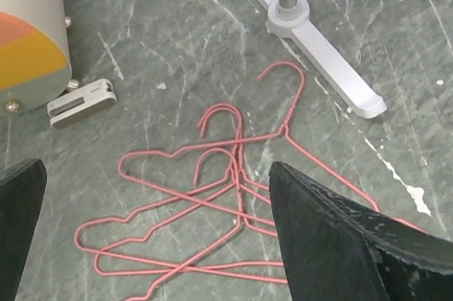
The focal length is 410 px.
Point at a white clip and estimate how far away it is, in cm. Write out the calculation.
Position in the image: (94, 96)
Endpoints: (50, 116), (112, 89)
Span in the image = √((112 − 50)² + (116 − 89)²) = 68 px
True span ≈ 10.3 cm
Depth = focal length × true span / span in the image = 410 × 10.3 / 68 = 62.1 cm
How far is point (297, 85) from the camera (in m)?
0.554
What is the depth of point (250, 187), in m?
0.522
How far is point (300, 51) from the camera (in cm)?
57.0
